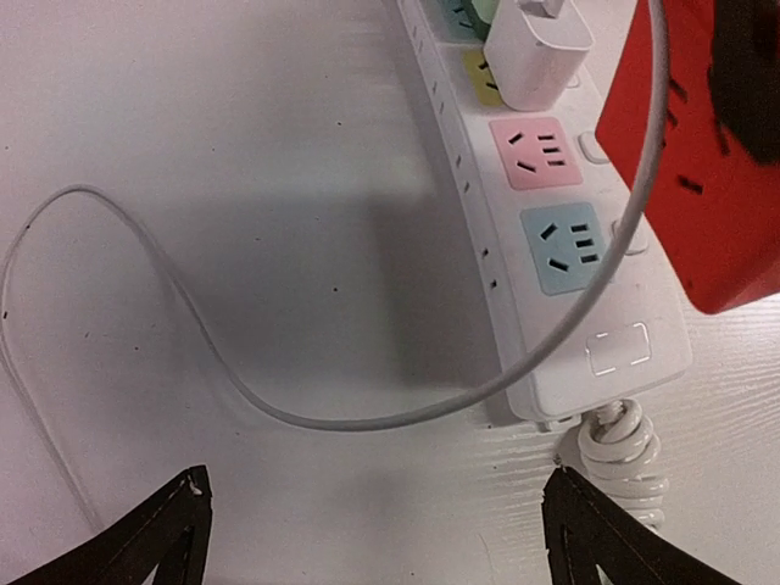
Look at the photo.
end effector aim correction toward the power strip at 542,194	Right: 6 cm and up: 6 cm
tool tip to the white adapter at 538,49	15 cm
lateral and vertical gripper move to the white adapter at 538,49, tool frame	Right: 6 cm and up: 11 cm
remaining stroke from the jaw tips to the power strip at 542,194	9 cm
